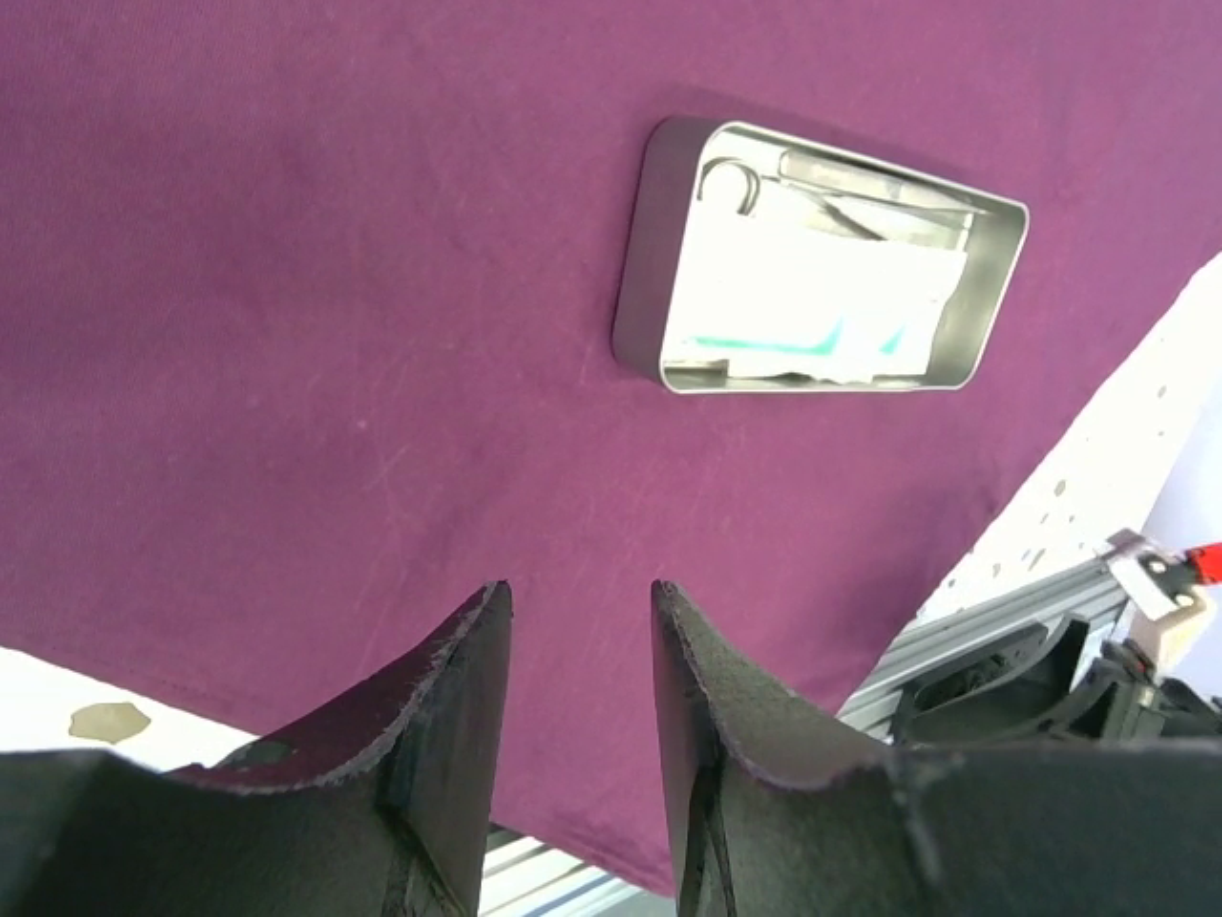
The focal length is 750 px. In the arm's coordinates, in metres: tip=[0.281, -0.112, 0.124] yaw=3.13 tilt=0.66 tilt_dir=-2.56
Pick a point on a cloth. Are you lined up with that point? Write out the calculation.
Cloth: at (316, 396)
Spot straight below the gripper: (400, 399)
Offset right in the image ≈ -0.024 m
Offset up in the image ≈ 0.007 m
Image right, in the arm's axes = (cos(yaw), sin(yaw)) = (cos(3.13), sin(3.13)) = (-1.000, 0.012)
Image up, in the arm's axes = (-sin(yaw), cos(yaw)) = (-0.012, -1.000)
Move = offset right × image right + offset up × image up = -0.024 × (-1.000, 0.012) + 0.007 × (-0.012, -1.000) = (0.024, -0.007) m
Target = tip + move = (0.281, -0.112) + (0.024, -0.007) = (0.305, -0.119) m
Distance to move = √(0.024² + (-0.007)²) = 0.025 m
Lined up (within 0.02 m)? 0.025 ≥ 0.02, so no
